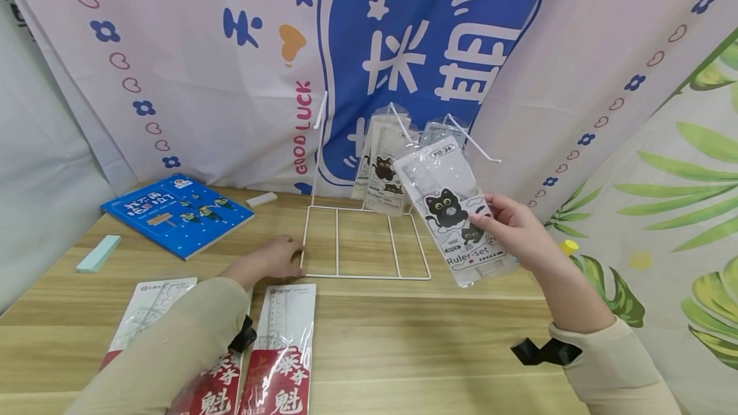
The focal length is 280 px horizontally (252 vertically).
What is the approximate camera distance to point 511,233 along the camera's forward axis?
31.0 cm

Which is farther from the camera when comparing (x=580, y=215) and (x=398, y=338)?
(x=580, y=215)

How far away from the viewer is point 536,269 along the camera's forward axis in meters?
0.307

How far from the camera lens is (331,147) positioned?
60.5 cm

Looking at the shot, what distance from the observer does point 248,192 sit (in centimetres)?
64.7

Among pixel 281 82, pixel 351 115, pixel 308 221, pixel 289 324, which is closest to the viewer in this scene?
pixel 289 324

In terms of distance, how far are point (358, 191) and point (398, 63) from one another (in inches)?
11.18

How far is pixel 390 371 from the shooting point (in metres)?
0.404

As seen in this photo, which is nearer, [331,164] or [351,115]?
[351,115]

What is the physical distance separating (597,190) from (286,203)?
0.717 m

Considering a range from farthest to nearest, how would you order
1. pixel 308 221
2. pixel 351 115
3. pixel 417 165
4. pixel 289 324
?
1. pixel 308 221
2. pixel 351 115
3. pixel 289 324
4. pixel 417 165

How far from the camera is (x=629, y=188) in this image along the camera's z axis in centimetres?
57.3

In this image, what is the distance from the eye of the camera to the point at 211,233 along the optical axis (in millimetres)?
521

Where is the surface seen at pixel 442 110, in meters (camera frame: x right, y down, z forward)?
(0.125, -0.210, 0.534)

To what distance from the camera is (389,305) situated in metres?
0.488

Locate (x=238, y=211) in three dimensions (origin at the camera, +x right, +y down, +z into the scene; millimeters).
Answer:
(-288, 7, 573)

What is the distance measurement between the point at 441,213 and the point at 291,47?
368 millimetres

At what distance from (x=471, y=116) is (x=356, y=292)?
0.431 meters

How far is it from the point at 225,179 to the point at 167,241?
0.209 metres

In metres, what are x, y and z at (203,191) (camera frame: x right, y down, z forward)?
(-0.375, -0.041, 0.598)

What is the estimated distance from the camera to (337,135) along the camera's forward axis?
22.48 inches

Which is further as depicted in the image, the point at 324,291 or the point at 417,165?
the point at 324,291

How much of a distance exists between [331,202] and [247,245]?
0.214 meters
